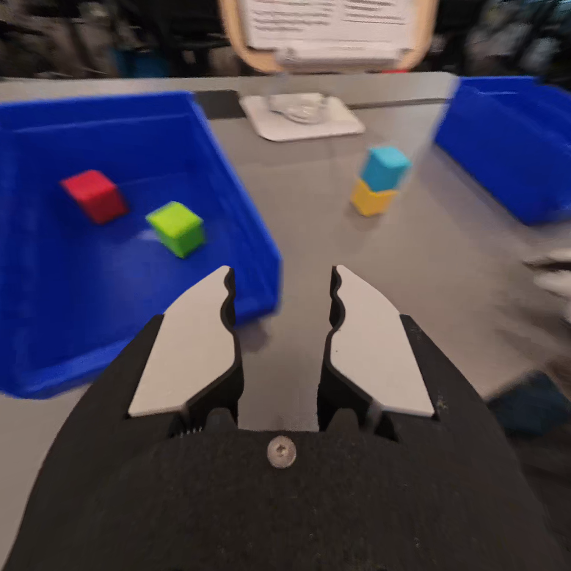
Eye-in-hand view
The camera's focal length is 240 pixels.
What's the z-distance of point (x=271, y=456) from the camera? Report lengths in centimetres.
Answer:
5.0 centimetres
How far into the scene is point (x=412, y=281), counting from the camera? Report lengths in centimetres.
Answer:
32.1 centimetres
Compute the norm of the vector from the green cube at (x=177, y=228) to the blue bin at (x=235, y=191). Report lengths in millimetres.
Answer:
81 millimetres
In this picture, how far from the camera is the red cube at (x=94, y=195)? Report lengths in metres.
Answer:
0.280 metres
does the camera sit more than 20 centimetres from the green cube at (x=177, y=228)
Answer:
yep
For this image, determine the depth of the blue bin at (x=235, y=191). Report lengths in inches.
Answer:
9.3 inches
